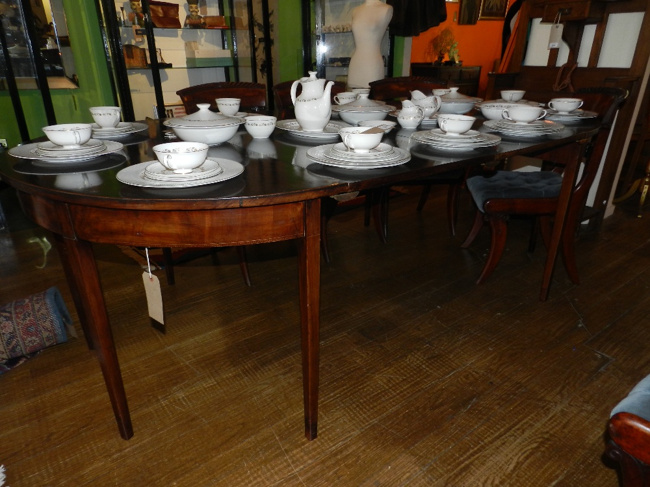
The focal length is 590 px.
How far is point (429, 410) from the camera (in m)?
1.75
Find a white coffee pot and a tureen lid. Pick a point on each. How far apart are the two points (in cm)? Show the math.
White coffee pot: pixel (312, 102), depth ≈ 174.6 cm
Tureen lid: pixel (204, 119), depth ≈ 168.9 cm
Offset in the image plane ≈ 31.5 cm
Depth offset = 174.6 − 168.9 = 5.7 cm
Total distance = √(offset in the image plane² + depth offset²) = √(31.5² + 5.7²) = 32.0 cm
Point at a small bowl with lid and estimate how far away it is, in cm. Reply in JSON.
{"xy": [205, 126], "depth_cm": 161.1}
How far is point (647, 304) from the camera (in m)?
2.31
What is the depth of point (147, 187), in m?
1.28
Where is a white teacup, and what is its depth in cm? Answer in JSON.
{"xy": [181, 156], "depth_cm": 129.8}
